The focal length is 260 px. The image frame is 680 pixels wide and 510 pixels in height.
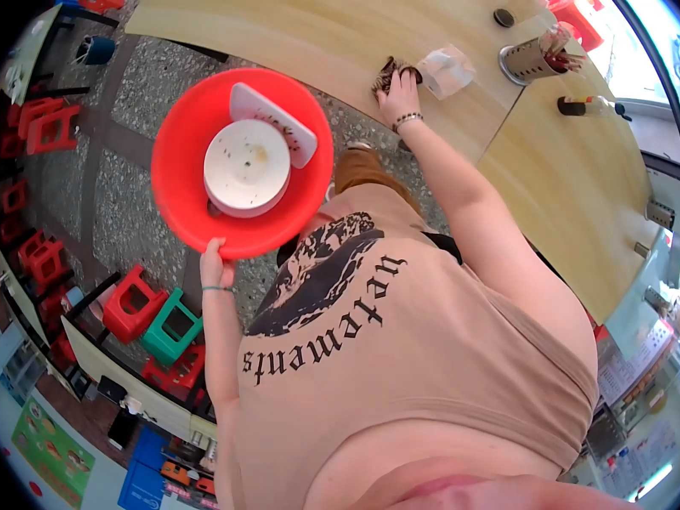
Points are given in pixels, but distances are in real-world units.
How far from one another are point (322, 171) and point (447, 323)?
34.5 centimetres

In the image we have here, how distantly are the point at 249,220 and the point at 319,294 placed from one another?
0.340 metres

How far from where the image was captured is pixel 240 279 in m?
1.523

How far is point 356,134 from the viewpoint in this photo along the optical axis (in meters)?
1.183

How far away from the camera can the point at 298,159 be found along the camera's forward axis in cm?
51.8

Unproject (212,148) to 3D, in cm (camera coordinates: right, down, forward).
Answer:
(-25.5, -21.2, 44.5)

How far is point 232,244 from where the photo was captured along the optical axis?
1.511 ft

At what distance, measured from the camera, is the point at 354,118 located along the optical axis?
1.154 meters

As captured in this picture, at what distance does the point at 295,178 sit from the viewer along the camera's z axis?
0.532 metres

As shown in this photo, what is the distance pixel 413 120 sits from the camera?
41.0 centimetres

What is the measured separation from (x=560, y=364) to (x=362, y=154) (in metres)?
0.734

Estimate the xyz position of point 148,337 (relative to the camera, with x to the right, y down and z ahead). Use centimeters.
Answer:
(-125.2, 52.5, 130.0)

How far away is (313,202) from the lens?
1.477ft

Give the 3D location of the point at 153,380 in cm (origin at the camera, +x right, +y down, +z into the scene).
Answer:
(-184.7, 120.2, 184.0)

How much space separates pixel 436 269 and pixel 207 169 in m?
0.459

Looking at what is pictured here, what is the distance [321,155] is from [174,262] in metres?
1.554

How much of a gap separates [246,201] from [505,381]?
1.662 feet

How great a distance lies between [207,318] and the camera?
393 mm
